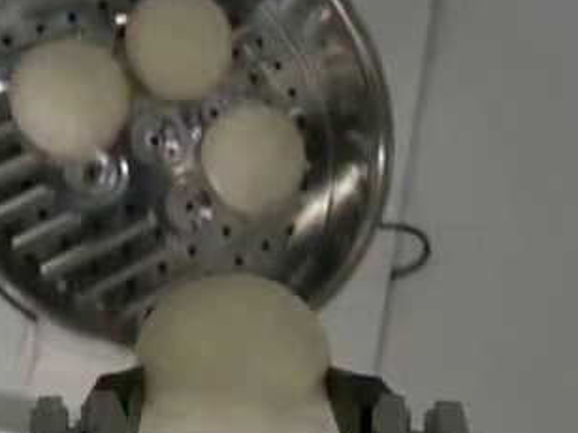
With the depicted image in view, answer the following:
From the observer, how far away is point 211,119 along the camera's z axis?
0.445m

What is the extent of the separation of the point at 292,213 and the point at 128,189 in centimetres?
12.2

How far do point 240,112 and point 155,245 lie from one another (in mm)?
108

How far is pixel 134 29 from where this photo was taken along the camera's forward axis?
0.407 m

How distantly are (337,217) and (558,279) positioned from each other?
1.315ft

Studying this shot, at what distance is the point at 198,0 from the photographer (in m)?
0.414

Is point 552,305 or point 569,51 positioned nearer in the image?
point 552,305

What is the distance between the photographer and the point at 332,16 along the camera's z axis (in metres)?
0.435

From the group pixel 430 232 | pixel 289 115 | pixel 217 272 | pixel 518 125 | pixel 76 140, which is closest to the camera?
pixel 76 140

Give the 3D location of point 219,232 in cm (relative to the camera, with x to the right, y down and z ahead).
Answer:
(-5.1, 1.2, 43.6)

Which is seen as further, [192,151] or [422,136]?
[422,136]

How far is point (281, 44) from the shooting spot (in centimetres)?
47.9

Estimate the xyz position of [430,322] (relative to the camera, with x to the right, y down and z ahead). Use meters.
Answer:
(0.141, 0.109, 0.649)

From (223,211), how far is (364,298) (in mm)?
257

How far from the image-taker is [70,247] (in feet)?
1.276

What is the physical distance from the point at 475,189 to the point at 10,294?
523mm

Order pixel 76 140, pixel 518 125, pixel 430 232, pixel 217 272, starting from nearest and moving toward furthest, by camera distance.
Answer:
pixel 76 140 < pixel 217 272 < pixel 430 232 < pixel 518 125

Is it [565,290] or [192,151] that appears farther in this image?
[565,290]

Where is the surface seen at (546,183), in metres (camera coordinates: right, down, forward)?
(0.288, -0.036, 0.743)

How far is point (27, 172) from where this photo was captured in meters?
0.384

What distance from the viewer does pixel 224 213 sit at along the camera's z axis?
43.8 cm

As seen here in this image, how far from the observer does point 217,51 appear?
1.365 feet

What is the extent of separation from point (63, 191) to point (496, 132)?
510mm
